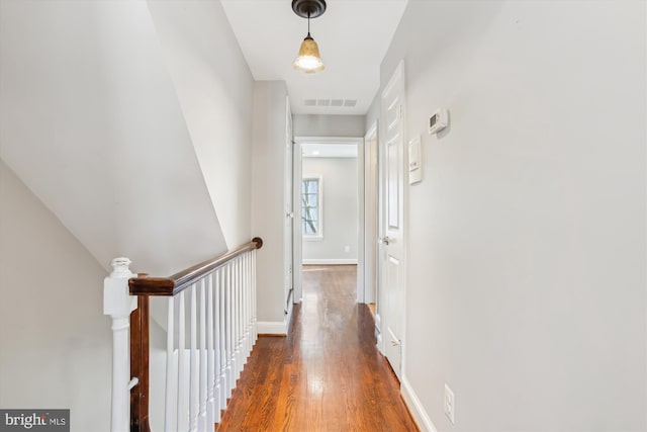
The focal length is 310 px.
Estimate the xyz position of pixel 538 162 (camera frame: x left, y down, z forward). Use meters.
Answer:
(-0.55, -0.14, 0.79)

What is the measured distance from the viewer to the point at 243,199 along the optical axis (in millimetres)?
2607

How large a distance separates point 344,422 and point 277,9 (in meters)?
2.46

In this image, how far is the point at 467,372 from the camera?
3.79 feet

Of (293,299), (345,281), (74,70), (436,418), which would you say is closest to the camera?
(74,70)

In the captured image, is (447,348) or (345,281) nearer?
(447,348)

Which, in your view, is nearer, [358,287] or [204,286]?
[204,286]

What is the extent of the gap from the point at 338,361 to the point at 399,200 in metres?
1.32

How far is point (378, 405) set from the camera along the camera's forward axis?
1823mm

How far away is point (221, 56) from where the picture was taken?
1.93 meters

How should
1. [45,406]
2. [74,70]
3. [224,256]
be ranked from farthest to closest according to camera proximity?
[45,406]
[224,256]
[74,70]

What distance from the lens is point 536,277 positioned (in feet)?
2.65

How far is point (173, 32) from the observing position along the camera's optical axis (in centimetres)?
126

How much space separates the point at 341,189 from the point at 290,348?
15.2 ft

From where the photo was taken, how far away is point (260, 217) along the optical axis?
296cm

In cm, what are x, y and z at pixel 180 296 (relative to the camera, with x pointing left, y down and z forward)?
(55, 31, 119)

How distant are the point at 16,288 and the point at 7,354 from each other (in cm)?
47

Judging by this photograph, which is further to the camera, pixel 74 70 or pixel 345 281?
pixel 345 281

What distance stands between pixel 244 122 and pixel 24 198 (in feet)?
5.11

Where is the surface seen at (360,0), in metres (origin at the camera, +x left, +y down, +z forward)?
(-0.22, -1.30, 1.85)

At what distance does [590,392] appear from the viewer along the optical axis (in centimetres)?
66

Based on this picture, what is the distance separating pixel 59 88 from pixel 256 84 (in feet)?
6.20

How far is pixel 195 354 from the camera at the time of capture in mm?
1328
